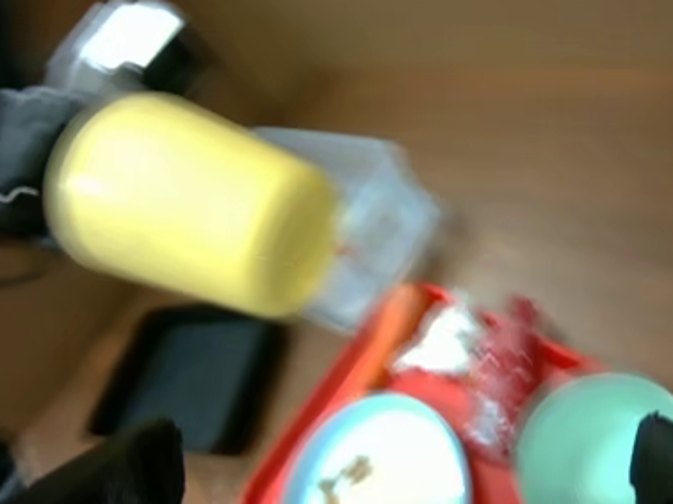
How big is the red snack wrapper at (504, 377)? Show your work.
Physical span ≈ 12.6 cm
Edges: (480, 449), (531, 301)
Apparent span = √((531 − 480)² + (449 − 301)²) = 157 px
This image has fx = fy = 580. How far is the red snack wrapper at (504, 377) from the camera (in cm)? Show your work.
Distance from the camera = focal length × physical span ÷ apparent span = 580 × 12.6 ÷ 157 = 46.5 cm
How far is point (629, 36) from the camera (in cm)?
59.7
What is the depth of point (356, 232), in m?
0.58
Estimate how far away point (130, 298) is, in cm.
93.3
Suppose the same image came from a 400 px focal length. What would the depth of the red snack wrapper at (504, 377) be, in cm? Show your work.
Distance from the camera = focal length × physical span ÷ apparent span = 400 × 12.6 ÷ 157 = 32.1 cm
